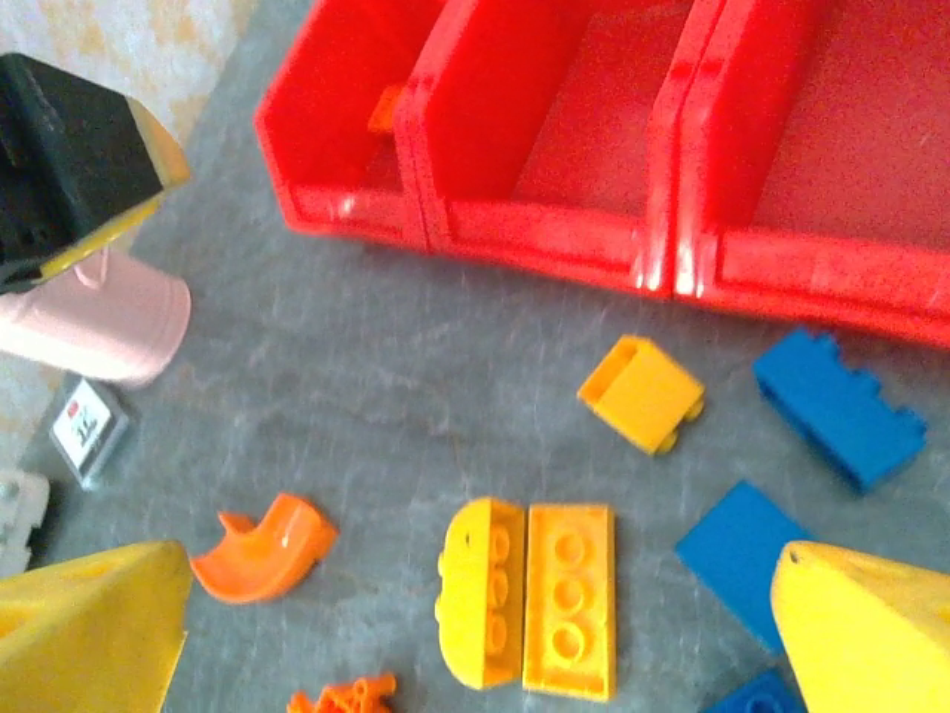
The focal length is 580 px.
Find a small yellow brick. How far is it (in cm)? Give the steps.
Pixel: (643, 391)
Opposite edges: (615, 429), (673, 359)
Apparent span = sqrt((673 - 615)**2 + (429 - 359)**2) = 91 px
Actual span ~ 3.3 cm
Depth = focal length * actual span / apparent span = 580 * 3.3 / 91 = 21.0 cm
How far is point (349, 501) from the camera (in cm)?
29.2
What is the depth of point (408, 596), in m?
0.26
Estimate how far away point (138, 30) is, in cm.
56.4
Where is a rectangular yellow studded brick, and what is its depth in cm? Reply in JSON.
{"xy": [566, 594], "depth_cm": 21.3}
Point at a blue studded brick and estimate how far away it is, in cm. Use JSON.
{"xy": [834, 406], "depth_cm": 17.4}
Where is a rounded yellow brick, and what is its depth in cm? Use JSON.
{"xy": [484, 590], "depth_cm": 20.8}
